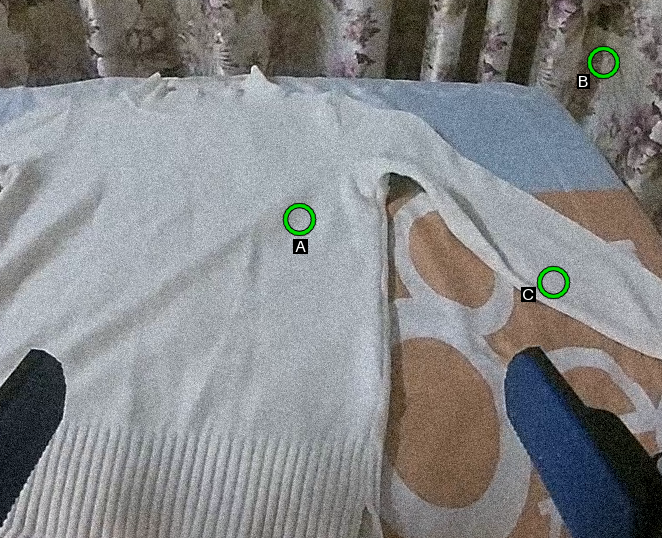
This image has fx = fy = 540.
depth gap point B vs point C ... 38 cm
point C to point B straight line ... 60 cm
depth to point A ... 46 cm
